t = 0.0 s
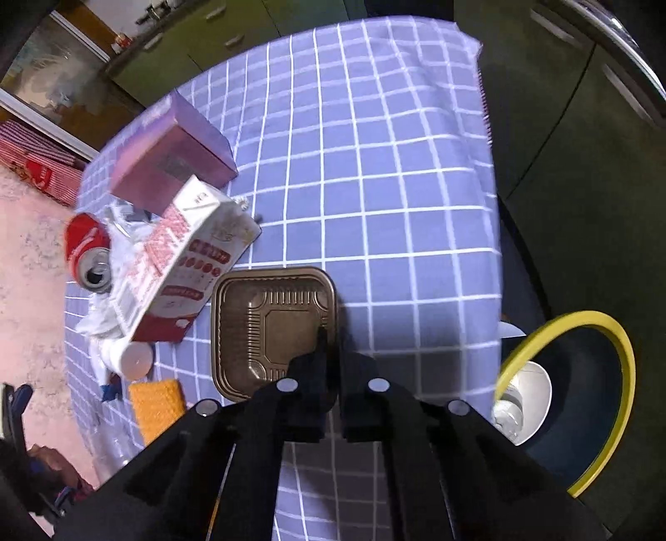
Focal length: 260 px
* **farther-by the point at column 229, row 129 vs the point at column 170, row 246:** 7.8 centimeters
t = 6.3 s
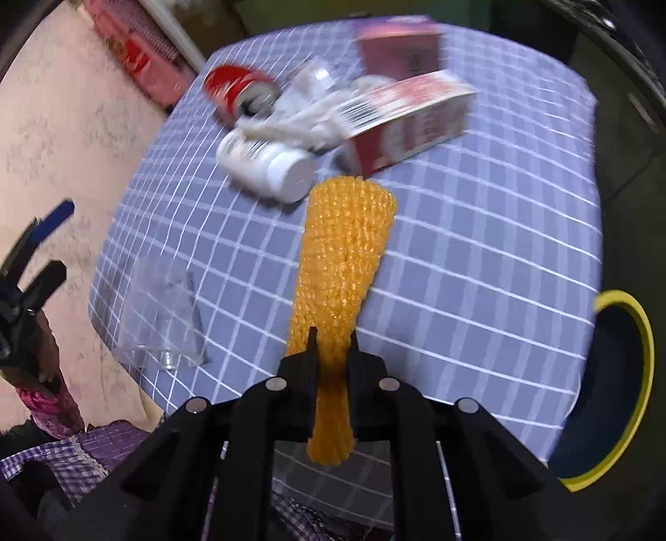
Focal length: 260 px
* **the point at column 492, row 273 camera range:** 15.9 centimeters
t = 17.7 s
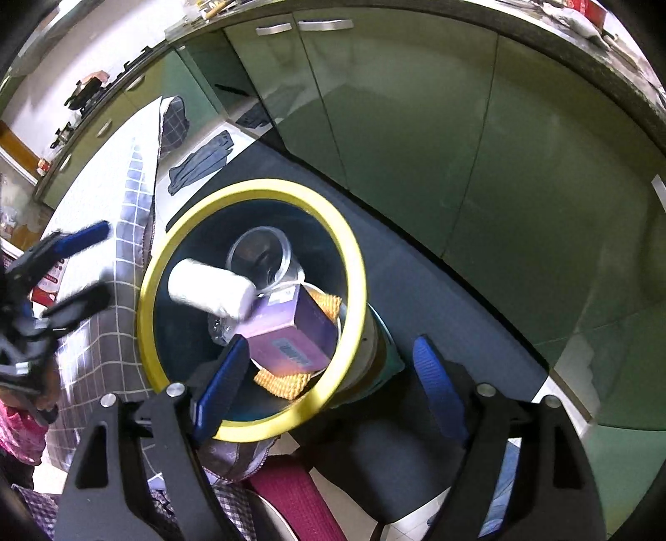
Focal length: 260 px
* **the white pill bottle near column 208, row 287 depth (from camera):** 21.3 centimeters
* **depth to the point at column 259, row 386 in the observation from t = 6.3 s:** 7.5 centimeters
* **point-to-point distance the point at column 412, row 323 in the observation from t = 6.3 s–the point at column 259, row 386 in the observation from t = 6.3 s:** 12.0 centimeters
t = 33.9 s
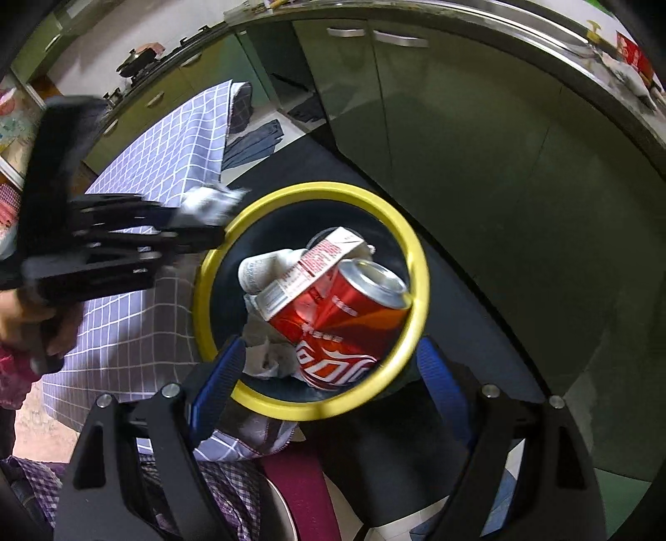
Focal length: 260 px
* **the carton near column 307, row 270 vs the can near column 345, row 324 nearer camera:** the can
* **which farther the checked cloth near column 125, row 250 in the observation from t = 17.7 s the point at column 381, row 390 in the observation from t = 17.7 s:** the point at column 381, row 390 in the observation from t = 17.7 s
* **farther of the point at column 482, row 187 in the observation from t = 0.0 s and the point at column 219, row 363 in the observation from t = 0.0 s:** the point at column 482, row 187 in the observation from t = 0.0 s
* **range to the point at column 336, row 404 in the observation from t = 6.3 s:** 10.8 centimeters
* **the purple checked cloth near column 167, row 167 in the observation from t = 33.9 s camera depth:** 30.5 centimeters
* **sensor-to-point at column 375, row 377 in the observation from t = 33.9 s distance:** 18.1 centimeters
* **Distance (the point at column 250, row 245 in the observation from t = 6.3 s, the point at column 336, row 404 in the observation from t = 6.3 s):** 15.3 centimeters
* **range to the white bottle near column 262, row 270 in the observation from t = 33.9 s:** 26.9 centimeters
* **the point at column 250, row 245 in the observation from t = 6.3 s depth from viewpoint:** 21.3 centimeters
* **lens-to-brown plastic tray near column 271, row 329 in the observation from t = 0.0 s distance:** 14.2 centimeters
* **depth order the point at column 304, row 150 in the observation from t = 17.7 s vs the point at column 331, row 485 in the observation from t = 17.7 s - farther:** the point at column 304, row 150 in the observation from t = 17.7 s
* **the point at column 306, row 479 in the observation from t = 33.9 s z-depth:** 33.7 centimeters
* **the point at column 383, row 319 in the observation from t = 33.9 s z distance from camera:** 18.5 centimeters
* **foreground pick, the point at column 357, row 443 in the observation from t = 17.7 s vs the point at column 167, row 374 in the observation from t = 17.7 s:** the point at column 167, row 374 in the observation from t = 17.7 s
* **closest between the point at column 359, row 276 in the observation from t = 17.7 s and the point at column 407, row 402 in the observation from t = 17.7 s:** the point at column 359, row 276 in the observation from t = 17.7 s
